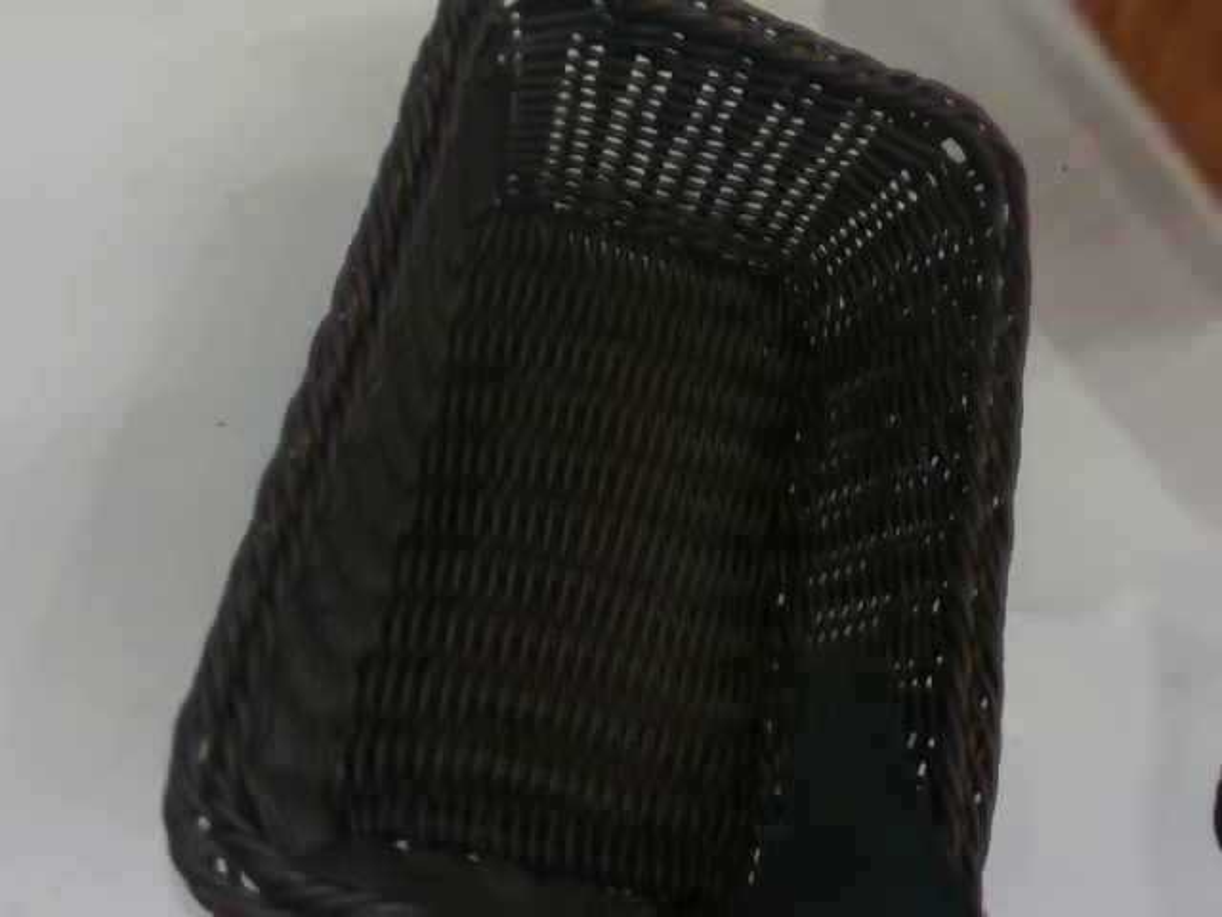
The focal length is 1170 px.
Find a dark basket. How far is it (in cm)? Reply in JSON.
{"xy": [631, 497], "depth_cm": 41.1}
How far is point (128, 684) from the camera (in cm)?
36.4
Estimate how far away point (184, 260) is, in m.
0.42
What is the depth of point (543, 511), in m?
0.40
